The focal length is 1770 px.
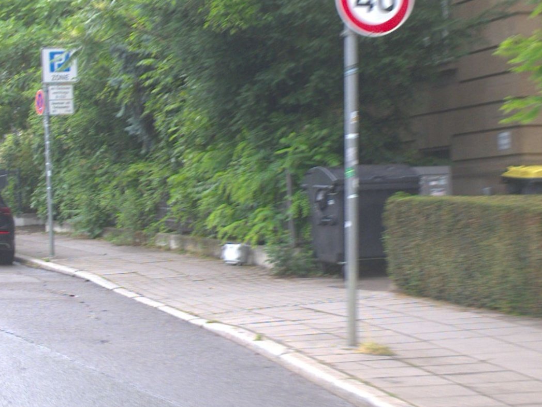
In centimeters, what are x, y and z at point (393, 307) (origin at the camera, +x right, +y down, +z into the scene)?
(136, 115, 1982)

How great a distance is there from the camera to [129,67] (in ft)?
97.9

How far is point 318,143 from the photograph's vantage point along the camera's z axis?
78.4 ft

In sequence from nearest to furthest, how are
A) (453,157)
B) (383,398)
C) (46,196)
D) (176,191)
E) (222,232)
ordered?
(383,398) < (222,232) < (453,157) < (176,191) < (46,196)

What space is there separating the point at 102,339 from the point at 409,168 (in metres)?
8.79

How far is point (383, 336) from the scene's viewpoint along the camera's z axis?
1604 centimetres

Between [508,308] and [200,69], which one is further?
[200,69]

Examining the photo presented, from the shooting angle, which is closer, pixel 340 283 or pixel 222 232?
pixel 340 283

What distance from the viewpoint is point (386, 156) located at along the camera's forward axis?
24.4 metres

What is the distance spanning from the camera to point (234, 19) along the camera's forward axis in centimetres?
2257

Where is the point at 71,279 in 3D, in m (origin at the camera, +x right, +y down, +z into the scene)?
(-3.05, 1.15, 27.03)

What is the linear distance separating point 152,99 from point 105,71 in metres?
2.82

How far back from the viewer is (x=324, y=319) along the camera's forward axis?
730 inches

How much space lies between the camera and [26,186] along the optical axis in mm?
43152

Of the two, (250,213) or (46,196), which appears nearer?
(250,213)

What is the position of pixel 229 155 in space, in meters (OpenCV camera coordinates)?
(-0.66, -0.74, 27.96)

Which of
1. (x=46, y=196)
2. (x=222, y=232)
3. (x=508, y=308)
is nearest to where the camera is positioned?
(x=508, y=308)

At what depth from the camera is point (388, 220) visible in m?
22.8

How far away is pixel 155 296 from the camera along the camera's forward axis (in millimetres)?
23194

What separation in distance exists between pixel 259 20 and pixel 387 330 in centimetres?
720

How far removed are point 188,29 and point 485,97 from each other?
450cm

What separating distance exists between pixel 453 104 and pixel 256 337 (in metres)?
11.0

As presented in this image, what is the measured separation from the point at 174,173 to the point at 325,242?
26.7 feet
